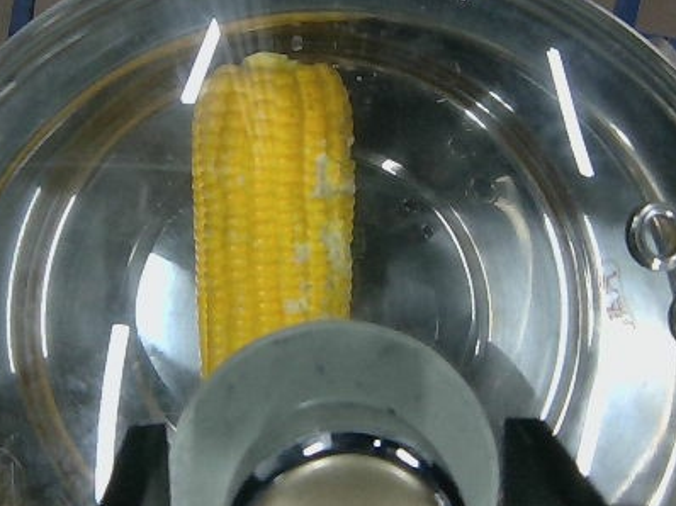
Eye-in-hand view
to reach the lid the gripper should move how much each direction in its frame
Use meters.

Head 0.081 metres right, 0.029 metres up and 0.096 metres forward.

